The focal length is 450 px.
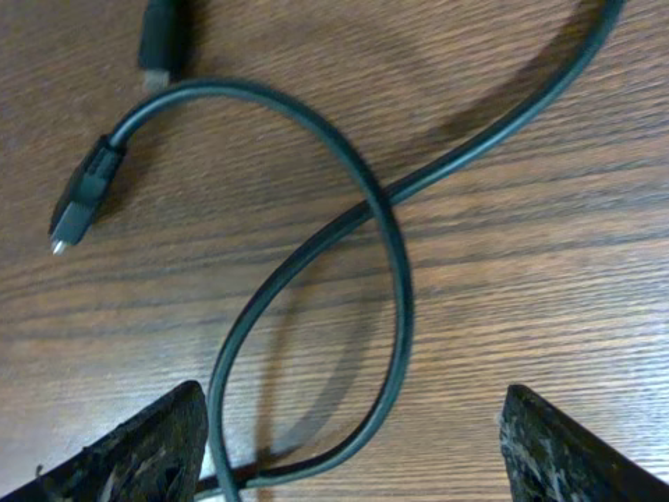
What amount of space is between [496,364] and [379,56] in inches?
4.11

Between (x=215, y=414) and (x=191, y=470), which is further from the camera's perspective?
(x=215, y=414)

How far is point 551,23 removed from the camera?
12.5 cm

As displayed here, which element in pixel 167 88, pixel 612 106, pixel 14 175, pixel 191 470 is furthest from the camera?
pixel 14 175

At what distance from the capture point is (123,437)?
0.070 meters

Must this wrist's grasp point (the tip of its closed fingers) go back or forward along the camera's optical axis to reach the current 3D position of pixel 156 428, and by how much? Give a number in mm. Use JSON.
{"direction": "back", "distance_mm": 20}

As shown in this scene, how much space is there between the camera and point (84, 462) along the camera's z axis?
0.206 ft

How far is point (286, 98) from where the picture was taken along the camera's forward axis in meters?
0.135

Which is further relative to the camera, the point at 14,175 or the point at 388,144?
the point at 14,175

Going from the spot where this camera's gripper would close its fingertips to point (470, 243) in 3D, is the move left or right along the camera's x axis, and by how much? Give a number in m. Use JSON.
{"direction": "right", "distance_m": 0.038}

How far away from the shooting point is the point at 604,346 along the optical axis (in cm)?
13.1

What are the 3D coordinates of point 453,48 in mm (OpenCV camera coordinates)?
(36, -61, 134)

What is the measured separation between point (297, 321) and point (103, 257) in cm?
8.6

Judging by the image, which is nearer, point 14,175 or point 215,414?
point 215,414

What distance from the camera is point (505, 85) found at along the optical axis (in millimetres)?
131

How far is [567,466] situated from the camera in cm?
6.5

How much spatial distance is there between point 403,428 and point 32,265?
0.167 metres

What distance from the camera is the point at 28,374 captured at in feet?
0.676

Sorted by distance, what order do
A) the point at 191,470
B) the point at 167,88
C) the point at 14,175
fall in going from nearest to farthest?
the point at 191,470 < the point at 167,88 < the point at 14,175

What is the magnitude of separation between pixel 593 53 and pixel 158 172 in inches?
5.84

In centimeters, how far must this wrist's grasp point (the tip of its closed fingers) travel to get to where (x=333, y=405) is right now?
7.0

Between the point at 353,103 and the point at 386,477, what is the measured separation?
0.129 m

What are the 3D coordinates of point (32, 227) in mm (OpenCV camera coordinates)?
(-127, -10, 195)

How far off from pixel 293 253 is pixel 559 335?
0.288 feet

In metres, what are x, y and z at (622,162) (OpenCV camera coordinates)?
(0.082, -0.025, 0.124)

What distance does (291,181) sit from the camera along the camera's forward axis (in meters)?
0.156

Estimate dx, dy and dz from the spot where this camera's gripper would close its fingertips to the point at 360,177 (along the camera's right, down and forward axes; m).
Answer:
(0.003, -0.055, 0.035)
